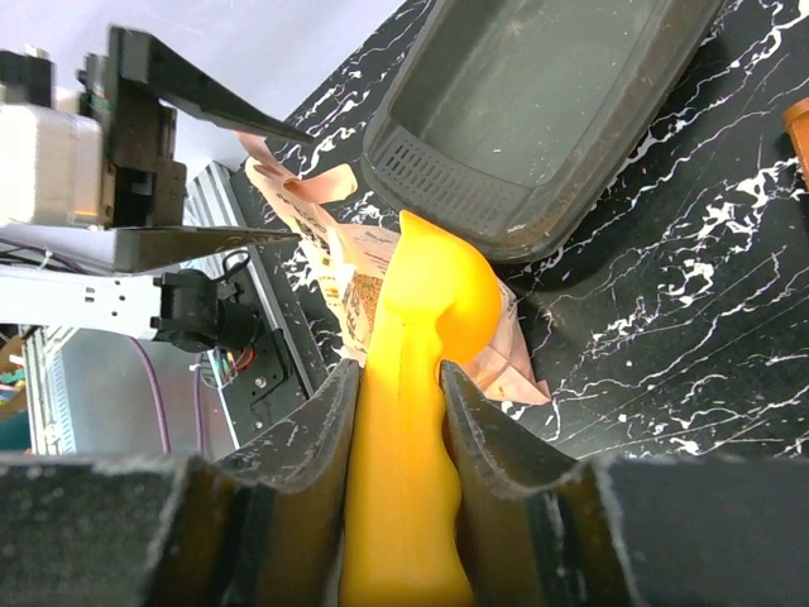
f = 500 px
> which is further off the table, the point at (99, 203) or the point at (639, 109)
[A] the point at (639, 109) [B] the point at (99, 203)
[B] the point at (99, 203)
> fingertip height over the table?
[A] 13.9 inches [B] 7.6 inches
[A] 13.9 inches
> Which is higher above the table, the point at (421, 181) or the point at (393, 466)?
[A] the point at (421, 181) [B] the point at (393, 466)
[B] the point at (393, 466)
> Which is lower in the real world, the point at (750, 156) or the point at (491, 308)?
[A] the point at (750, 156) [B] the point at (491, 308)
[A] the point at (750, 156)
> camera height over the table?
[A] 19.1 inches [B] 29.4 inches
[A] 19.1 inches
